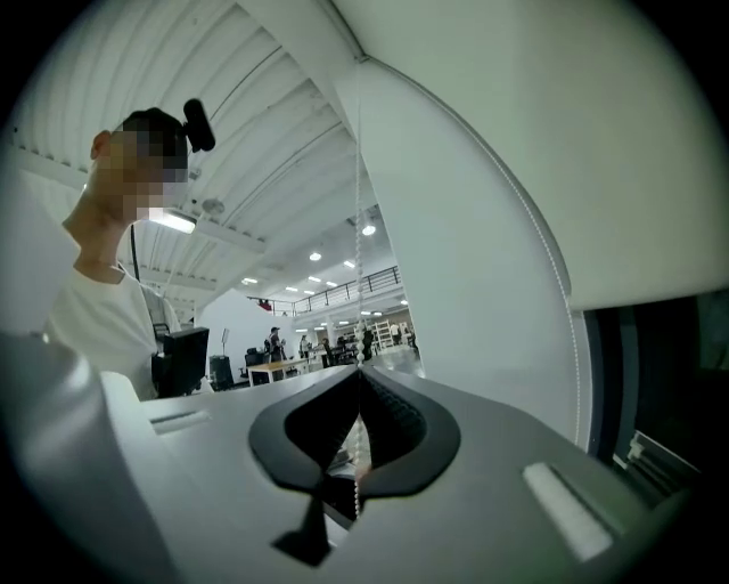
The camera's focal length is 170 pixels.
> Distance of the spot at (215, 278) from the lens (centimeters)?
It's roughly 279.5cm from the lens.
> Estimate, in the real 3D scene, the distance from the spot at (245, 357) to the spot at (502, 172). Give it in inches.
224.7in
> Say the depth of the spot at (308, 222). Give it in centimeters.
Looks like 191.2cm.
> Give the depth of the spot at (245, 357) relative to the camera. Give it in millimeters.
4074mm, roughly.
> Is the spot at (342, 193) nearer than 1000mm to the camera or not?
no
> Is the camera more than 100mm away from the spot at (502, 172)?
yes
